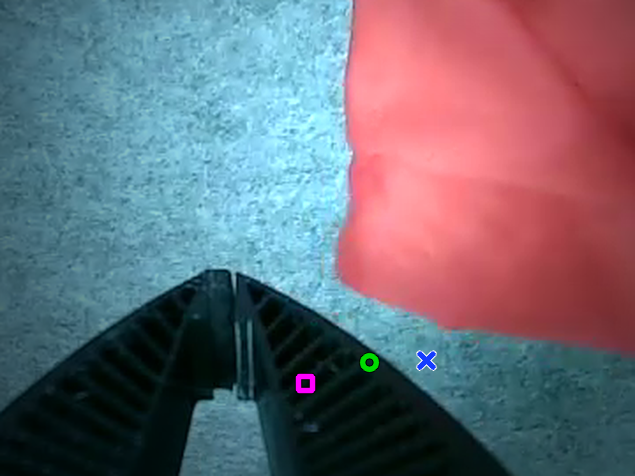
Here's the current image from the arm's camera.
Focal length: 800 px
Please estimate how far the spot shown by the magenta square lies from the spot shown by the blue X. approximately 134 mm
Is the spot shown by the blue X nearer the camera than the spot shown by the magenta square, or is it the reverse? the spot shown by the magenta square
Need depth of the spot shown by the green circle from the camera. approximately 110 mm
